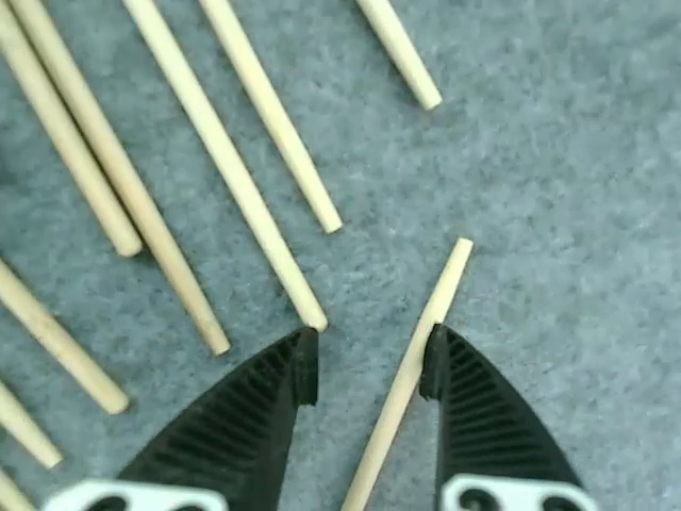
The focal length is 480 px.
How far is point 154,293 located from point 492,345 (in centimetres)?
9.7

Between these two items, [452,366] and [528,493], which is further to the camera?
[452,366]

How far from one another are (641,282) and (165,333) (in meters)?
0.138

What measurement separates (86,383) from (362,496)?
0.084 m

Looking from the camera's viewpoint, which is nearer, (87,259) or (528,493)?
(528,493)

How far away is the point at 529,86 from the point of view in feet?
0.426

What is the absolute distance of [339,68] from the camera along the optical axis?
125 millimetres

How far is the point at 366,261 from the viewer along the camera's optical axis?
13.4 centimetres

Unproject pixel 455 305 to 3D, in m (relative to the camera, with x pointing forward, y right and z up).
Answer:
(0.139, 0.030, -0.014)

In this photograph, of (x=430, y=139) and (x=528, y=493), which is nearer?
(x=528, y=493)

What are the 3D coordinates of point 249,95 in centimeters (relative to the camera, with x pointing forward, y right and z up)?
(12.3, -2.7, 4.1)

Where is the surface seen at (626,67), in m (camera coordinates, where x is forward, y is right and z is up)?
(0.131, 0.074, 0.051)

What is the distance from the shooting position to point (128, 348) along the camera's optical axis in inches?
5.25

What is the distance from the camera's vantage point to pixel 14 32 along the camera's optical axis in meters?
0.114

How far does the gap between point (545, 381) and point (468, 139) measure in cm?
7.5

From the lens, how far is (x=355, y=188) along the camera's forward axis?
0.430 ft

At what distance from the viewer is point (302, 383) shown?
0.115m

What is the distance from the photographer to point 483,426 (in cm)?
9.2

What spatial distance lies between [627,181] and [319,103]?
8.9cm

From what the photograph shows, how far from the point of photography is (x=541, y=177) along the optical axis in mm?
134

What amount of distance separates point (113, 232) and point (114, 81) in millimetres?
38
